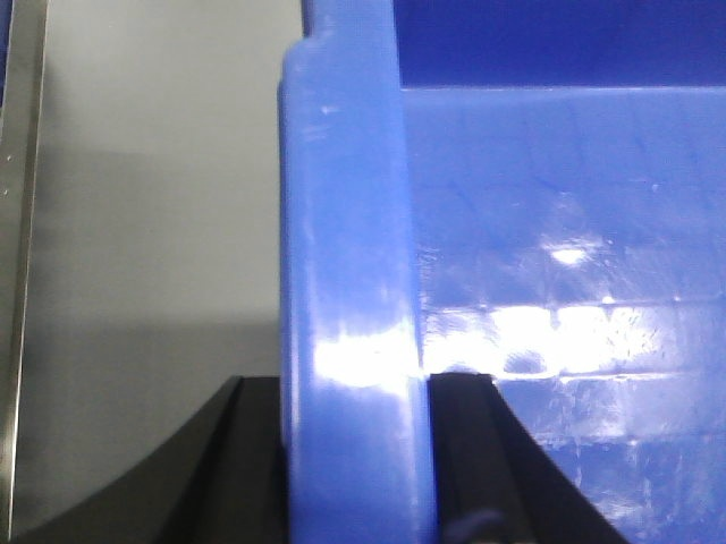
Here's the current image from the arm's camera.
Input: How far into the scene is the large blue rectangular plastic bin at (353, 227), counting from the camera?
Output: Its depth is about 3.4 in.
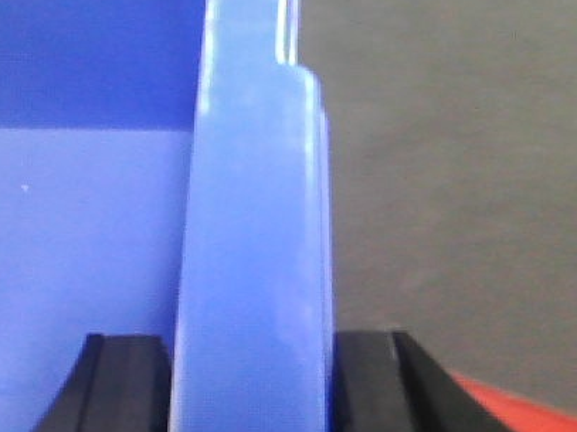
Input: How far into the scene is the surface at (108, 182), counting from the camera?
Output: Its depth is about 12.2 in.
